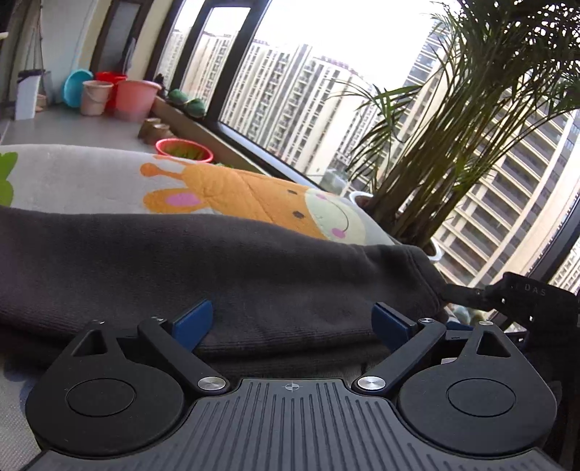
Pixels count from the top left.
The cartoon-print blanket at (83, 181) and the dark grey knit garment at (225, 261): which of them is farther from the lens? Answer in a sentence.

Between the cartoon-print blanket at (83, 181) and the dark grey knit garment at (225, 261), the object deeper in the scene is the cartoon-print blanket.

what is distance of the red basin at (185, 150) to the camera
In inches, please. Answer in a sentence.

Relative to the camera, the red basin at (185, 150) sits at a depth of 55.3 inches.

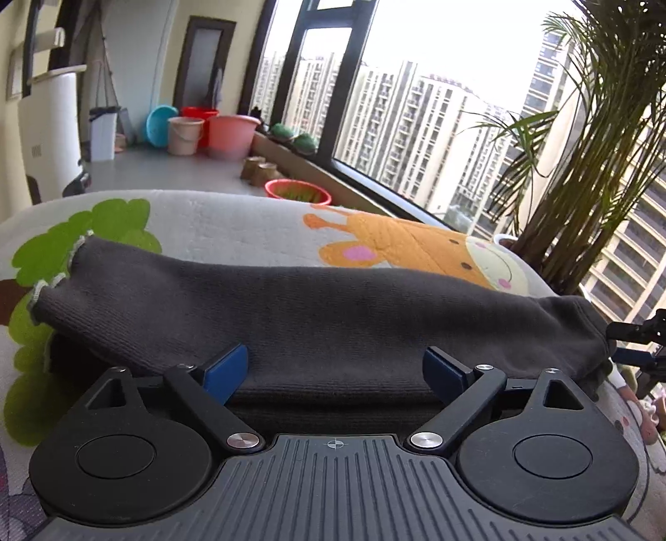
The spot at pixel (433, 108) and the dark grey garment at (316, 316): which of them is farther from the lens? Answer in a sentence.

Between the spot at pixel (433, 108) and the dark grey garment at (316, 316), the object deeper in the scene is the spot at pixel (433, 108).

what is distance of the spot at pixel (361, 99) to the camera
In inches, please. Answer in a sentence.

Relative to the camera, the spot at pixel (361, 99) sits at a depth of 58.6 inches.

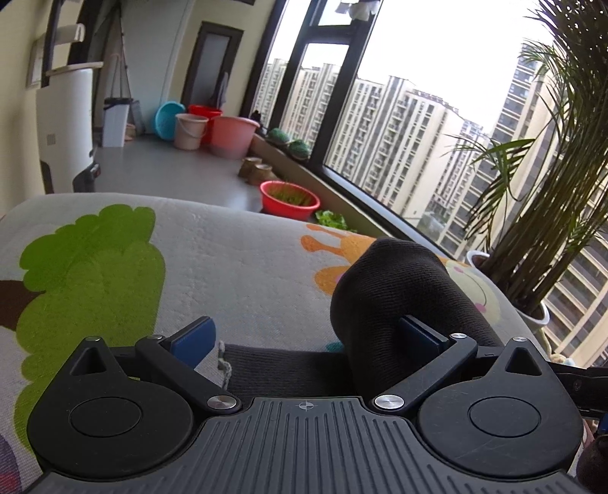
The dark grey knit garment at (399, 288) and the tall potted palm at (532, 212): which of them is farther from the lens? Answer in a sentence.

Between the dark grey knit garment at (399, 288) and the tall potted palm at (532, 212), the object deeper in the scene is the tall potted palm.

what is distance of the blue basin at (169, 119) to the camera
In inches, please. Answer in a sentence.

Relative to the camera, the blue basin at (169, 119) sits at a depth of 79.1 inches.

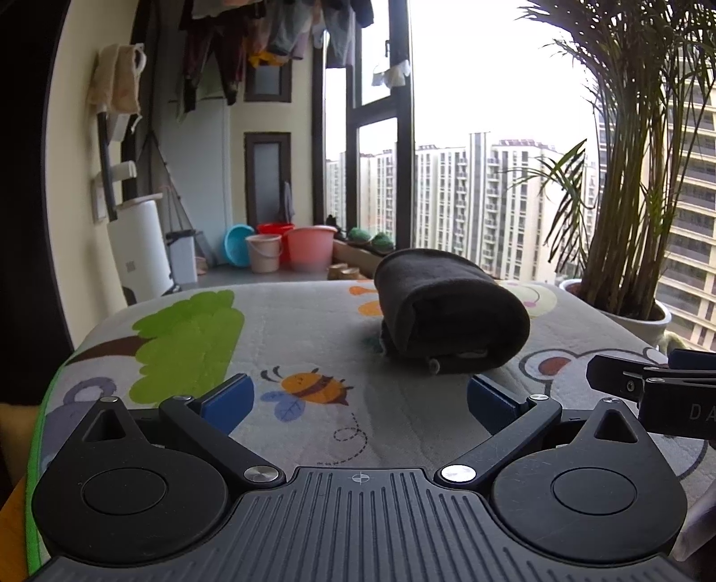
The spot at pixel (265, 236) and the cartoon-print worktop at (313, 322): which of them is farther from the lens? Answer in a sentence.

Between the spot at pixel (265, 236) and the cartoon-print worktop at (313, 322), the object deeper in the scene is the spot at pixel (265, 236).

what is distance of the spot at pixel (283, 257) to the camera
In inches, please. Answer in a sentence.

Relative to the camera, the spot at pixel (283, 257) sits at a depth of 99.3 inches.

